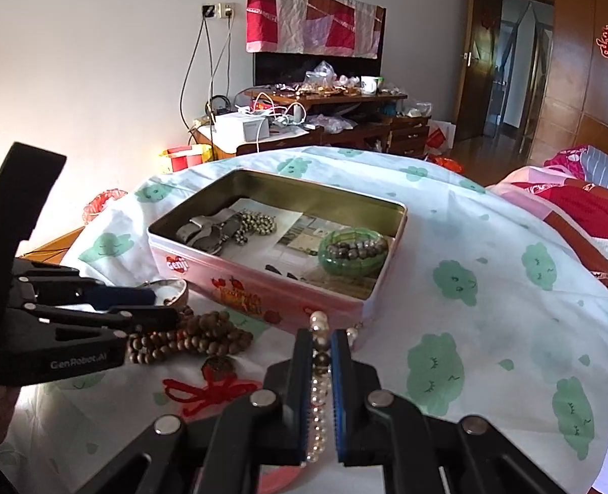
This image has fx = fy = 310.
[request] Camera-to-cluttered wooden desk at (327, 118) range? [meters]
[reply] 1.47
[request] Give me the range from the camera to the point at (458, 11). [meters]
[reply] 2.04
